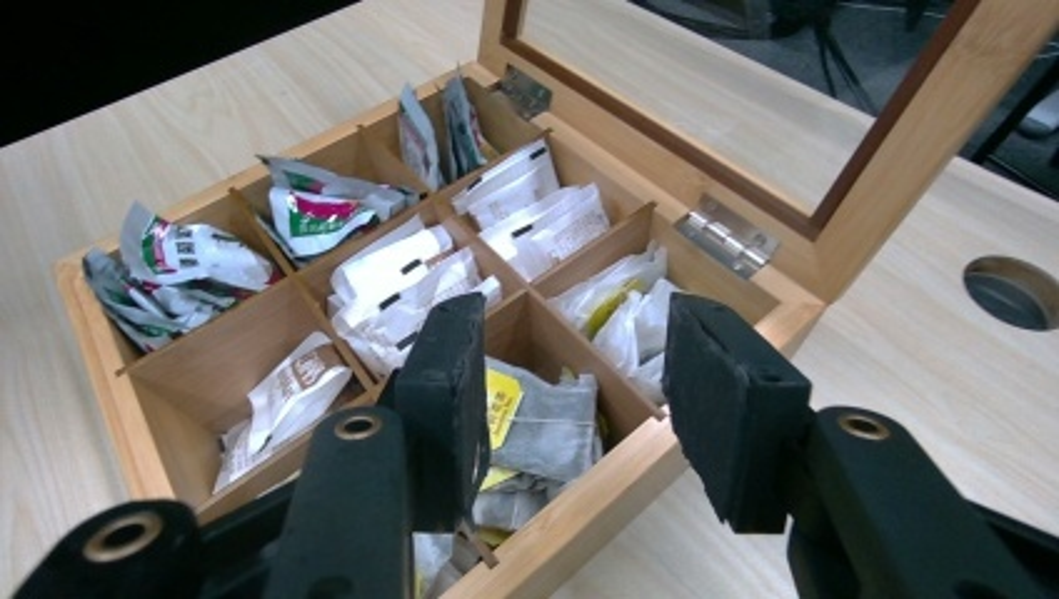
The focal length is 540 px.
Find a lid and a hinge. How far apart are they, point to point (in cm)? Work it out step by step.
Lid: pixel (740, 141), depth ≈ 37.2 cm
Hinge: pixel (715, 228), depth ≈ 22.7 cm
Offset across the image ≈ 10.4 cm
Depth offset = 37.2 - 22.7 = 14.5 cm
Straight-line distance = √(offset across the image² + depth offset²) = √(10.4² + 14.5²) = 17.8 cm
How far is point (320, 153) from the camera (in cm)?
27.3
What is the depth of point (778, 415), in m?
0.070
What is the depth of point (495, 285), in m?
0.216
